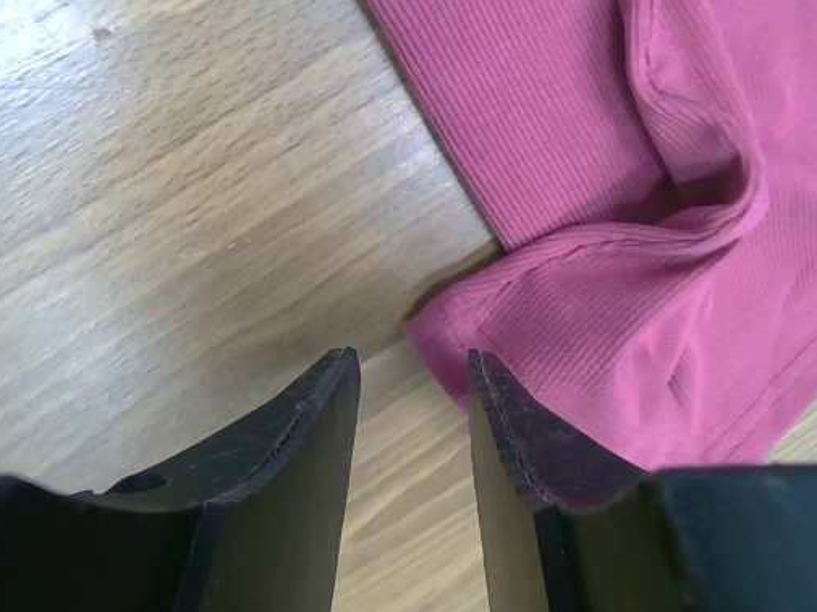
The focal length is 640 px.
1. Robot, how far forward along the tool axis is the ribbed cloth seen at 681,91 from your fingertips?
0.06 m
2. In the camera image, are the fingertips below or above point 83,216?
below
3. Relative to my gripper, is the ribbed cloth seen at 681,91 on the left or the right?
right
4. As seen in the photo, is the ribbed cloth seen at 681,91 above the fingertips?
yes
